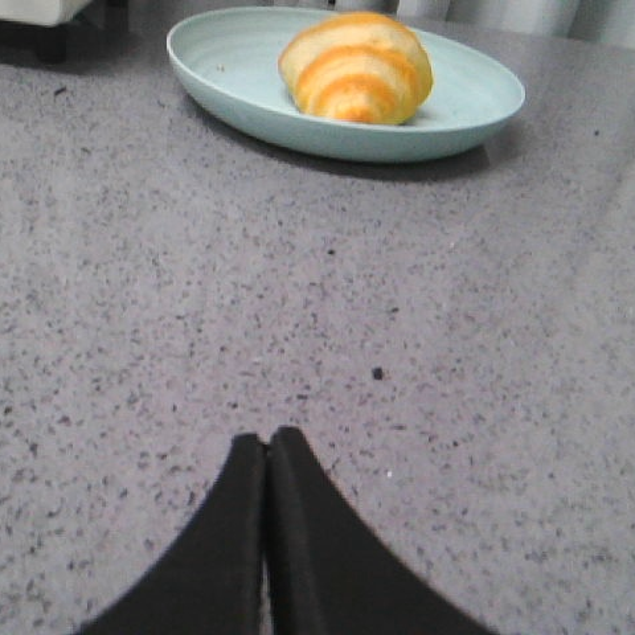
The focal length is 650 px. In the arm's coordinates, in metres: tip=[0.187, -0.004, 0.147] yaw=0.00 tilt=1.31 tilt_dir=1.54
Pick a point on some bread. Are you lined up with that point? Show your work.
Bread: at (359, 69)
Spot straight below the gripper: (261, 599)
Gap right in the picture ≈ 0.048 m
Gap up in the picture ≈ 0.253 m
Picture right, in the arm's axes = (cos(yaw), sin(yaw)) = (cos(0.00), sin(0.00)) = (1.000, 0.000)
Picture up, in the arm's axes = (-sin(yaw), cos(yaw)) = (0.000, 1.000)
Move = gap right · picture right + gap up · picture up = 0.048 · (1.000, 0.000) + 0.253 · (0.000, 1.000) = (0.048, 0.253) m
Target = tip + move = (0.187, -0.004) + (0.048, 0.253) = (0.235, 0.249) m
Length of the move = √(0.048² + 0.253²) = 0.258 m
Lined up (within 0.02 m)? 0.258 ≥ 0.02, so no
